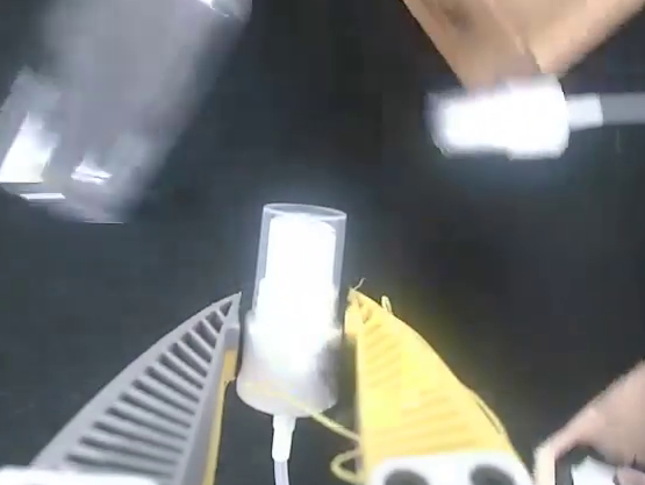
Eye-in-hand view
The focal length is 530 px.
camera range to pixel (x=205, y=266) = 0.21 m.
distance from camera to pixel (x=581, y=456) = 0.22 m.
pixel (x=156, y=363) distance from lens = 0.10 m.
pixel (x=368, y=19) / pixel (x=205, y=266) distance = 0.11 m.
